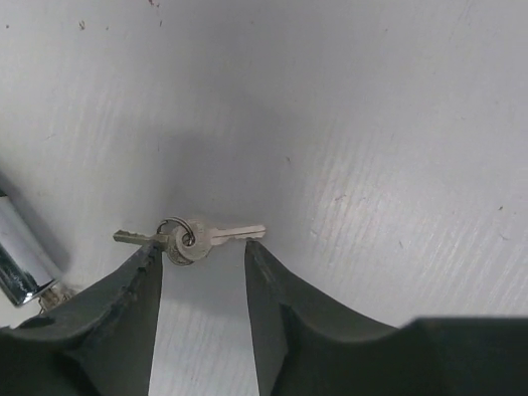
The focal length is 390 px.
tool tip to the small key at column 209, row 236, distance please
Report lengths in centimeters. About 0.6 centimeters.
